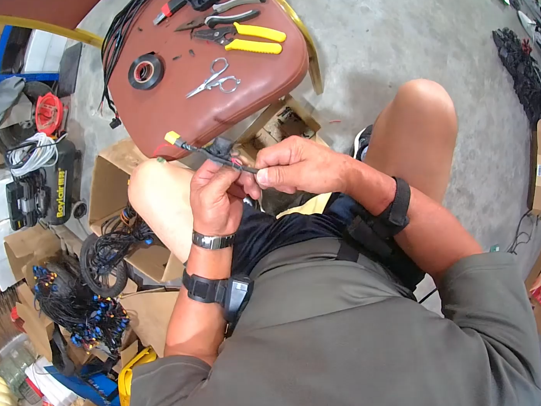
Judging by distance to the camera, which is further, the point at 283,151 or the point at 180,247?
the point at 180,247

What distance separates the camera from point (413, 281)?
0.352 metres

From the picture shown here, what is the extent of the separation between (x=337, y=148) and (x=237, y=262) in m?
0.544

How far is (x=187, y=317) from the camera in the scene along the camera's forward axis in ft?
0.991

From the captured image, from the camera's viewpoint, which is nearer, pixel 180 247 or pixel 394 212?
pixel 394 212

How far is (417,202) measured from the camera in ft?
0.874

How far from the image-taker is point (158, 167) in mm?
374

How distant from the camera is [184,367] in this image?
240mm

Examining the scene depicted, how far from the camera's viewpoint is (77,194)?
109.3 cm

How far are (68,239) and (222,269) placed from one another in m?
1.584

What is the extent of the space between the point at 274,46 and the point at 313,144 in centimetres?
17.7

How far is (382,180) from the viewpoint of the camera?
0.276m

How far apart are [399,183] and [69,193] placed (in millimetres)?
1461

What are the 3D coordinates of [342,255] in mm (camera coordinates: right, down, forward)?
(107, 76, 336)

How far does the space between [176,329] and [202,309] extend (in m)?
0.057

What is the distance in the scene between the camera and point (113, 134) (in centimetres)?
92.9

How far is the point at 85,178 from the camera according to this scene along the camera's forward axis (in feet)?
3.448

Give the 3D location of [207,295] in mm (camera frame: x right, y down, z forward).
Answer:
(-87, 128, 304)

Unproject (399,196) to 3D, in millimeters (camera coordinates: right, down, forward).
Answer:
(161, -10, 265)

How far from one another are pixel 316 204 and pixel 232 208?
11.64 inches
